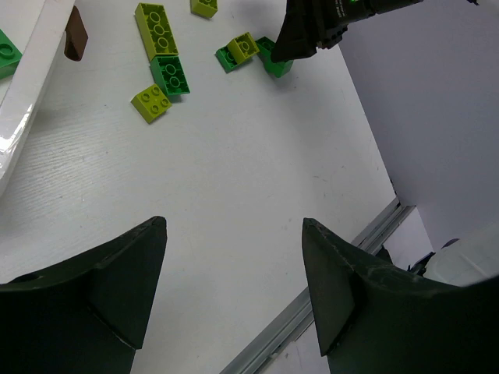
(1) Was the camera aimed too far left to have the single-stud yellow-green block located at <151, 103> centred?
Solution: No
(2) Reading the image from its top edge downward, does the green lego located at <151, 19> come before the single-stud yellow-green block located at <151, 103>?
Solution: Yes
